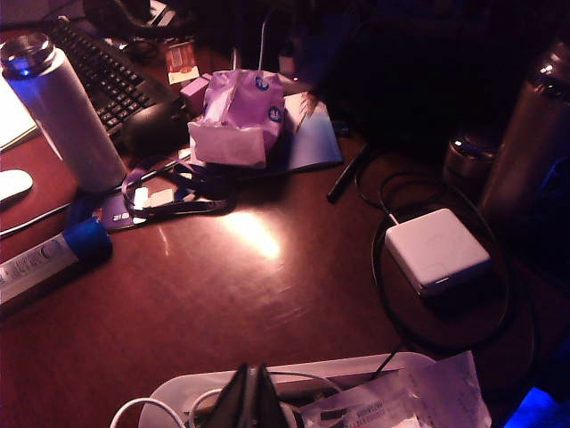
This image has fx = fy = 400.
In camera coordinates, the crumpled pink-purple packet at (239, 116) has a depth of 51.2 cm.
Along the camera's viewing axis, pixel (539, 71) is 33.8 cm out.
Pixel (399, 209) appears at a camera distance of 49.7 cm.
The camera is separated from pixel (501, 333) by 39.1 cm.
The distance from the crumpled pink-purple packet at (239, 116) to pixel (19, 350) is 35.4 cm.
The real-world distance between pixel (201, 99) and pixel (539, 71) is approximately 46.7 cm.
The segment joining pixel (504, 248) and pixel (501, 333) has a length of 9.9 cm.
